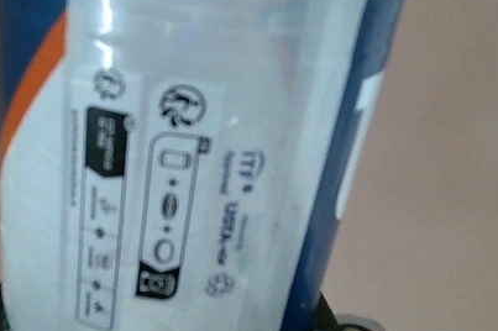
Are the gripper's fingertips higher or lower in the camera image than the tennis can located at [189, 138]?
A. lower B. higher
A. lower
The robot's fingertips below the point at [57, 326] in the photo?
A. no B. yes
A. no
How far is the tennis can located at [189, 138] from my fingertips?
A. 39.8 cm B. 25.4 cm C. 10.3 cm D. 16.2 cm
C. 10.3 cm
